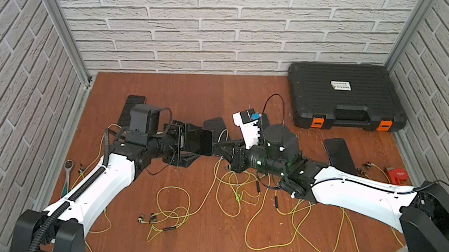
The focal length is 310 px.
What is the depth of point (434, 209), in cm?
49.6
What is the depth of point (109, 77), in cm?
124.3
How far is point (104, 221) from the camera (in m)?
0.878
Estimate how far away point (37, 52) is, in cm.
94.3
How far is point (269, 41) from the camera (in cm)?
114.0
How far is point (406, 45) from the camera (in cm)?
109.7
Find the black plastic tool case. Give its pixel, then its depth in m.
(325, 95), 1.101 m
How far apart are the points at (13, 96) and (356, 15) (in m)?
1.084
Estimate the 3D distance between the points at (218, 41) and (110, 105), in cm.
46.8
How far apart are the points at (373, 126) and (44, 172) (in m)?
1.097
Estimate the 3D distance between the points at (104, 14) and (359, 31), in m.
0.894
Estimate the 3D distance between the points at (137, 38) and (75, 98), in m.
0.348
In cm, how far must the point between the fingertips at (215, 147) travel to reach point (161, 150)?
15.1
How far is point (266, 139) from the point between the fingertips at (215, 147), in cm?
19.4
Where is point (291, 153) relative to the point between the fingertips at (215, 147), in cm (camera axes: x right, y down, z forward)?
16.0, -0.7, -16.5
